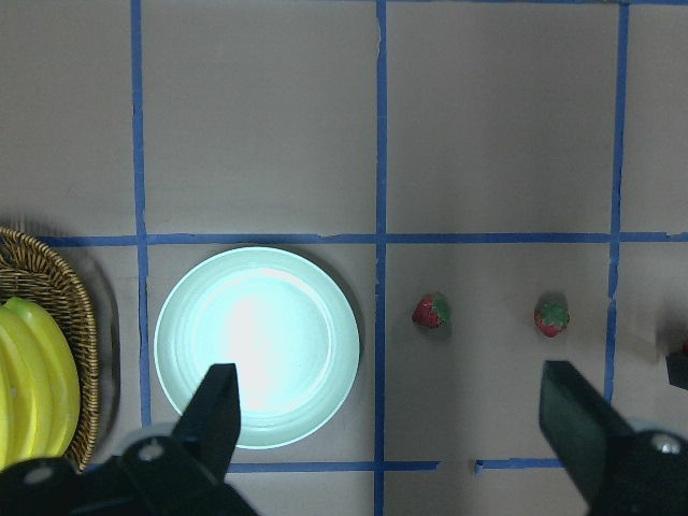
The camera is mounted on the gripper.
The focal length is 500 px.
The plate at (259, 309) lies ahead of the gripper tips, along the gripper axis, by 329 mm.
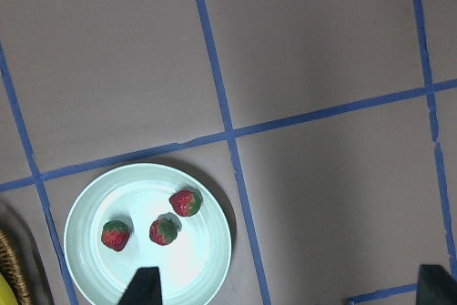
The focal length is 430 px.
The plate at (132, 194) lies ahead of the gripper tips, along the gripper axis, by 340 mm.
